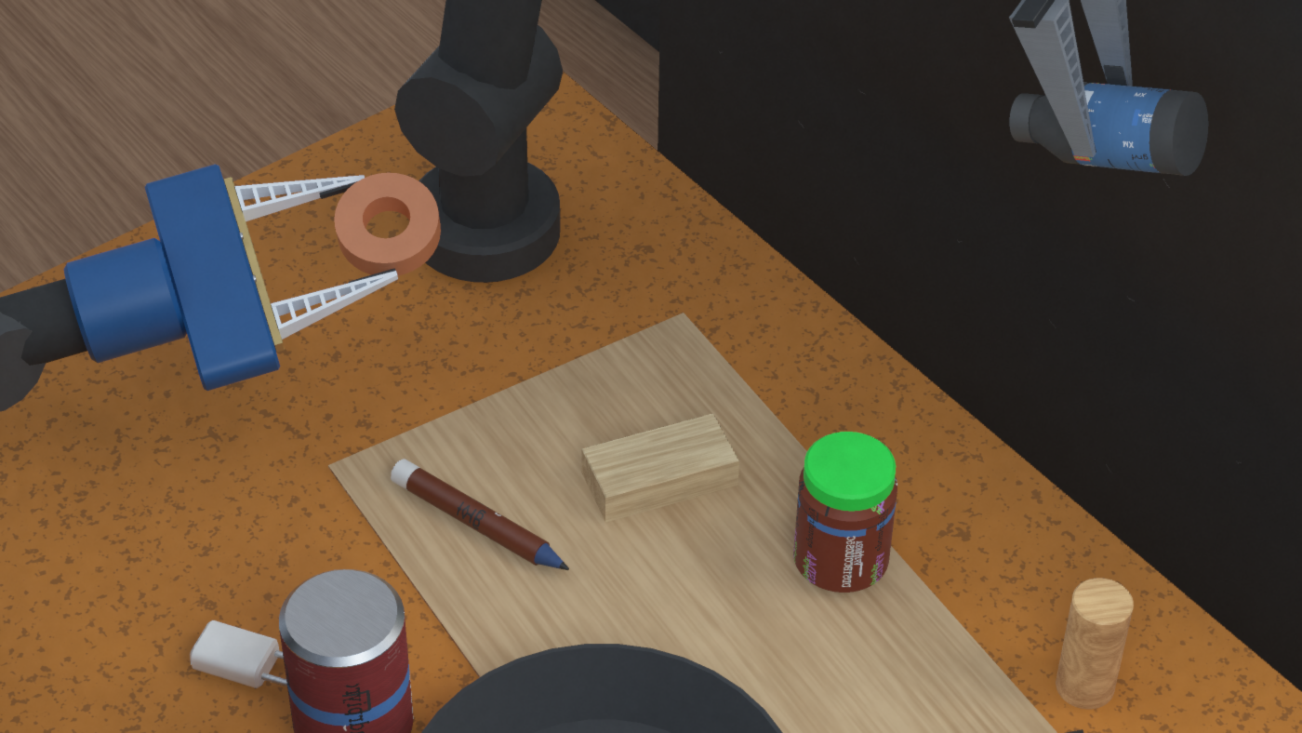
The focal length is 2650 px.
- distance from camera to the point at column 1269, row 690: 167 cm.
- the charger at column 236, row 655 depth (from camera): 166 cm.
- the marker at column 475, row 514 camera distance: 174 cm.
